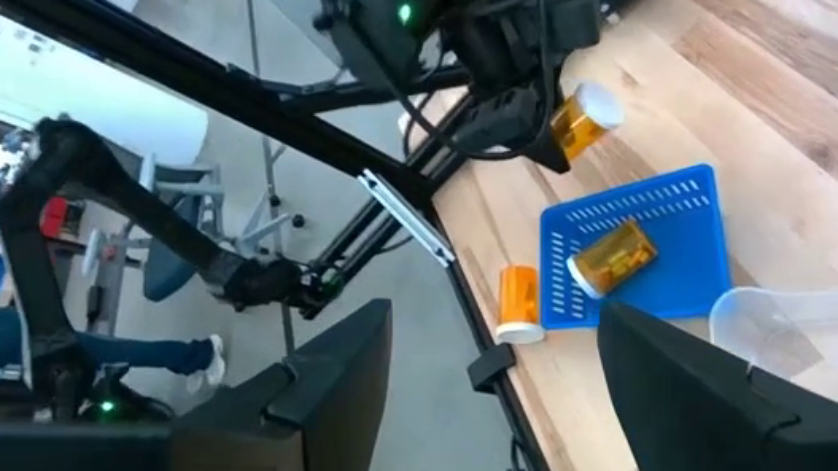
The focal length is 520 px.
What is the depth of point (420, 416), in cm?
166.2
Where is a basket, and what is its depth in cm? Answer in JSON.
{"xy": [671, 202], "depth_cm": 42.9}
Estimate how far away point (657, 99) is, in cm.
49.7
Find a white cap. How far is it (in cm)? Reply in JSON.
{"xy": [519, 333], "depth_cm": 48.2}
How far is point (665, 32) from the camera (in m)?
0.514
